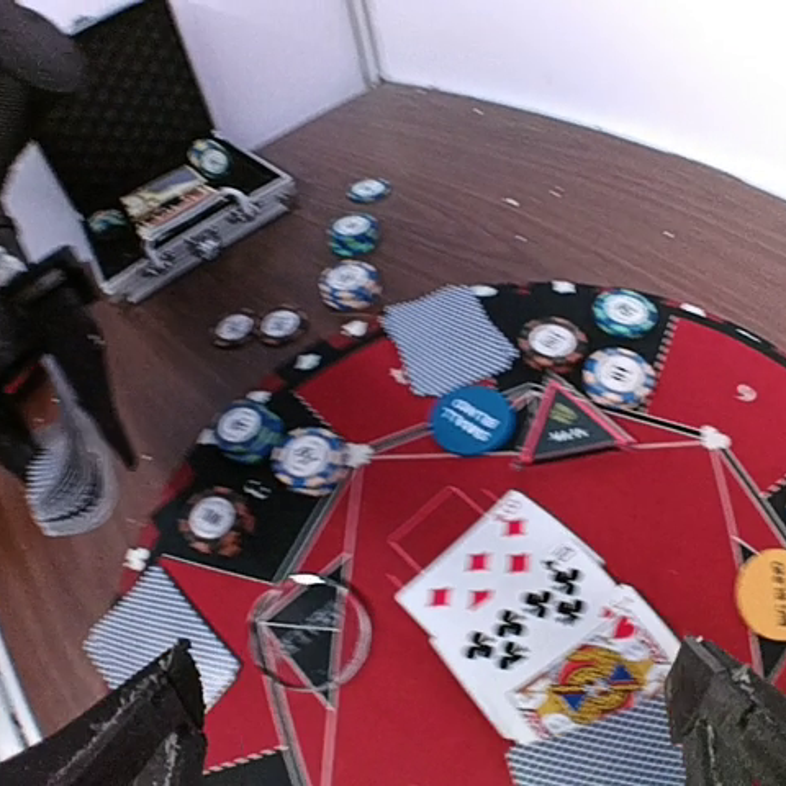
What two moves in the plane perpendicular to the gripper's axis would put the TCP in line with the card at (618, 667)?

8.2cm right, 11.7cm down

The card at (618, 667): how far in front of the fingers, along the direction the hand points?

8.9cm

